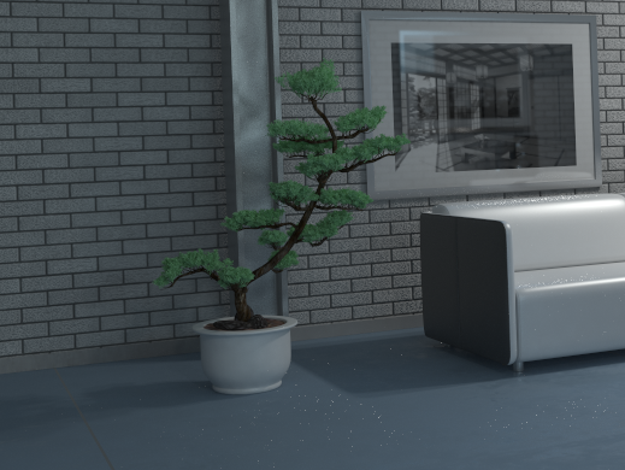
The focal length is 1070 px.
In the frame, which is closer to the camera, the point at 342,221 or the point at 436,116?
the point at 342,221

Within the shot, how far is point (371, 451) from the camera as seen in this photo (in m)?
3.56

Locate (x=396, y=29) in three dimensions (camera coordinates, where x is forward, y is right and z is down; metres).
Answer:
(5.69, 0.45, -1.11)

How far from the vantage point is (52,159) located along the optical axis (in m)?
5.19

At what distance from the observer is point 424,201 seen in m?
5.83

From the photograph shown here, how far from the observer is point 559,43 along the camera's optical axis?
603cm

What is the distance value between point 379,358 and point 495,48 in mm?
1955

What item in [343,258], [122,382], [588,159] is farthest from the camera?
[588,159]

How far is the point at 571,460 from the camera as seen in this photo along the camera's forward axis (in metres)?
3.32

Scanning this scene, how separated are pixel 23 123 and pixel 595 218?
9.25ft

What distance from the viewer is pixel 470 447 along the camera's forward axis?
11.6ft

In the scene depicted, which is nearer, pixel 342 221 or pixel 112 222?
pixel 342 221

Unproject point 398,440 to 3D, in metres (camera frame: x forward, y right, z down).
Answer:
(3.67, 0.29, 0.69)

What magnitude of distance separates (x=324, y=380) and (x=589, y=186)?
2.33m

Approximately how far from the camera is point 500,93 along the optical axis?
233 inches

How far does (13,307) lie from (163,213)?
0.81 metres

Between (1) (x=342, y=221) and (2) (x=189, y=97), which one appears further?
(2) (x=189, y=97)

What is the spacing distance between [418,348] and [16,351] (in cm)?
189

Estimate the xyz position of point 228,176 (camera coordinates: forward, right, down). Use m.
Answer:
(5.31, -0.41, -0.29)

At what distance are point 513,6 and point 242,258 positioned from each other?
7.09 feet

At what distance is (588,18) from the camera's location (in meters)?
6.07

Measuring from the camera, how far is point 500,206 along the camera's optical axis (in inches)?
204

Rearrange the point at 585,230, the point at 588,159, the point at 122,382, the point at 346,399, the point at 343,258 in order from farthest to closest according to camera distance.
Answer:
the point at 588,159 → the point at 343,258 → the point at 585,230 → the point at 122,382 → the point at 346,399
